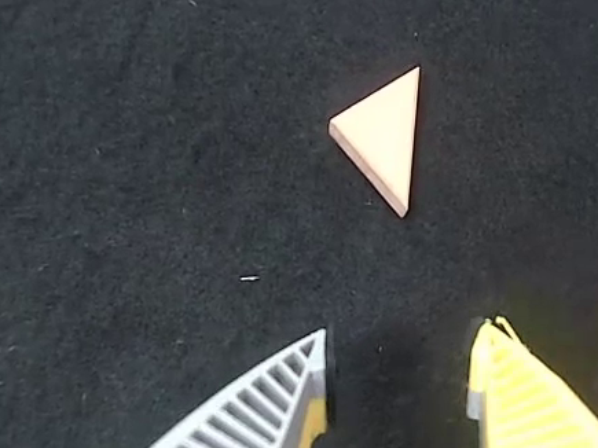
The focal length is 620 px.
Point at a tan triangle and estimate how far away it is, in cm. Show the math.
Location: (382, 138)
Opposite edges: (330, 135), (414, 142)
Span in the image = sqrt((414 - 330)^2 + (142 - 135)^2) = 84 px
Physical span: about 2.5 cm
Depth = focal length * physical span / span in the image = 620 * 2.5 / 84 = 18.5 cm
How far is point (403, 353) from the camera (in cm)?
17.0
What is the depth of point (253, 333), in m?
0.166
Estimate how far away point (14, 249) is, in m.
0.165
